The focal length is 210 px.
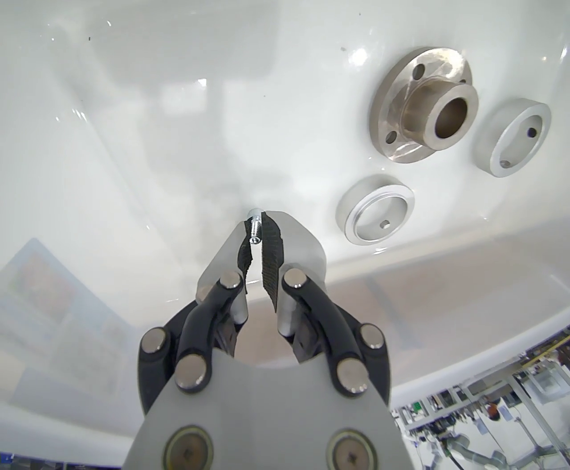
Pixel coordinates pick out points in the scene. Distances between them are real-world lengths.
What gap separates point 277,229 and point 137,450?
0.089 m

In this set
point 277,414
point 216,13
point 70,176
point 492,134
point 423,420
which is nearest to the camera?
point 277,414

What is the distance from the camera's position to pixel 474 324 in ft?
0.442

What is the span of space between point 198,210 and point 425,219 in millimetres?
176

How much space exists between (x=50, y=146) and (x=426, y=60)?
174 mm

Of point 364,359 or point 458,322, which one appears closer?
point 364,359

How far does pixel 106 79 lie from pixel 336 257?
6.83 inches

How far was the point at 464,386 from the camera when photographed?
2.771 m

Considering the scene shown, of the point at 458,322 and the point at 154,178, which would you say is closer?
the point at 154,178

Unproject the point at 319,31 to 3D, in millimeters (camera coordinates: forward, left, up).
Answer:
(84, -18, 80)

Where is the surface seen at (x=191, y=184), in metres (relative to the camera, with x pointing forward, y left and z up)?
(0.114, 0.045, 0.023)

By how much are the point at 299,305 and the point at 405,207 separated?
0.361 ft

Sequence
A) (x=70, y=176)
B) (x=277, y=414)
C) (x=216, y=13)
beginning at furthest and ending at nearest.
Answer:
(x=70, y=176), (x=216, y=13), (x=277, y=414)

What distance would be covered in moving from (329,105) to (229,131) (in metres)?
0.050

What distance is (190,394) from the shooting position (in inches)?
2.09

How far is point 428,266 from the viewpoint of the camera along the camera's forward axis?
18.1 centimetres

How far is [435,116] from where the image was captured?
0.303 feet

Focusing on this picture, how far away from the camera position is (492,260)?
172mm

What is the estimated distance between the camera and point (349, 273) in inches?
7.41

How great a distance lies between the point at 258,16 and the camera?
7.7 cm

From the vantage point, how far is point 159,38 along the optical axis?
0.246ft

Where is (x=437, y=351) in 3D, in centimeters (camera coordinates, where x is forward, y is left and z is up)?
(12.7, -10.1, -7.7)

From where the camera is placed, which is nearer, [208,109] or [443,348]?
[208,109]
